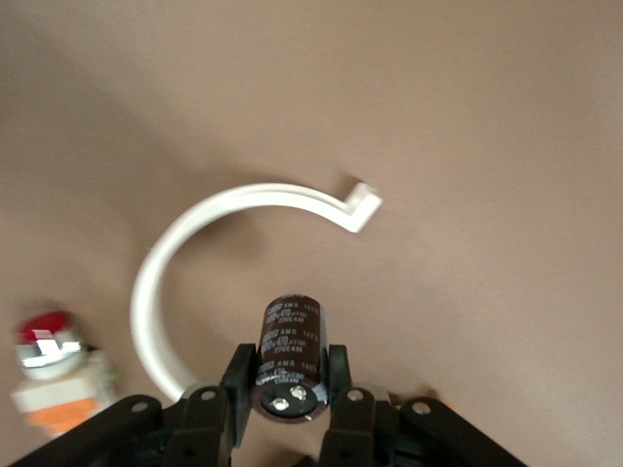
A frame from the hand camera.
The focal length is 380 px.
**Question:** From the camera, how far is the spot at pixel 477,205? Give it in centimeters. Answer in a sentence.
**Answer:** In camera coordinates, the spot at pixel 477,205 has a depth of 25.3 cm.

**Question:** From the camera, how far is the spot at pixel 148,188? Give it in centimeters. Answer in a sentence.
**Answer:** In camera coordinates, the spot at pixel 148,188 has a depth of 21.5 cm.

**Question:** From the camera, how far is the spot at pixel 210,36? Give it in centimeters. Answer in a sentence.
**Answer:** In camera coordinates, the spot at pixel 210,36 has a depth of 19.8 cm.

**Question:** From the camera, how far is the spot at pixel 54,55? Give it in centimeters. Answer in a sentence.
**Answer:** In camera coordinates, the spot at pixel 54,55 has a depth of 19.0 cm.

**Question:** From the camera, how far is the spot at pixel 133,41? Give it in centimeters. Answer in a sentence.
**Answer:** In camera coordinates, the spot at pixel 133,41 has a depth of 19.3 cm.

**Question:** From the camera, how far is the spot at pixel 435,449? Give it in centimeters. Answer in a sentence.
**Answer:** In camera coordinates, the spot at pixel 435,449 has a depth of 9.7 cm.

